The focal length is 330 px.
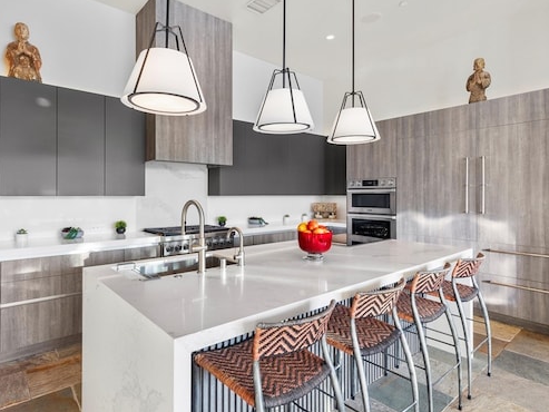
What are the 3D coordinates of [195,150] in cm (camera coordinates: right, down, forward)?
(-87, -60, 358)

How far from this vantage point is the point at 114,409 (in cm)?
145

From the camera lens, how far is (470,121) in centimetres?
366

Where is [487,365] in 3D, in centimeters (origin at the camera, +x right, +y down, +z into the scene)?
(160, 121, 271)

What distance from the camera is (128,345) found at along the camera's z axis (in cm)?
132

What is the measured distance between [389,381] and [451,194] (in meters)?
2.19

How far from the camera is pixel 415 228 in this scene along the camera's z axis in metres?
4.08

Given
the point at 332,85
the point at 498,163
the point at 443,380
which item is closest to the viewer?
the point at 443,380

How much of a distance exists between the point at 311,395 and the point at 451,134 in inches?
122

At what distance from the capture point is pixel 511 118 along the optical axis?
3417 millimetres

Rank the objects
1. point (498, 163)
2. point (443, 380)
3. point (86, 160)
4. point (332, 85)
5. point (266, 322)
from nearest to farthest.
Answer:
point (266, 322) → point (443, 380) → point (86, 160) → point (498, 163) → point (332, 85)

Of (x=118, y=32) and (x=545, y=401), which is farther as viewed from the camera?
(x=118, y=32)

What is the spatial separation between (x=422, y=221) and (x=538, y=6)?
2.52 meters

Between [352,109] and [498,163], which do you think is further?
[498,163]

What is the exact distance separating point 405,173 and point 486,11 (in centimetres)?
188

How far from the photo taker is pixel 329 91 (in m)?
5.74

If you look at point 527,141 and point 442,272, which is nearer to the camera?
point 442,272

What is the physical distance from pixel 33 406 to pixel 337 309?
1.97m

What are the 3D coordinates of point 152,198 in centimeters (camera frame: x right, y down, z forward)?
(-141, -8, 371)

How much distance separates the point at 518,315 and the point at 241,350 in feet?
10.6

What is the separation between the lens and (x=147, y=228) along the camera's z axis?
11.8 ft

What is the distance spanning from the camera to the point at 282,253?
7.95 ft

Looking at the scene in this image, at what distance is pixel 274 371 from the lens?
4.45 feet
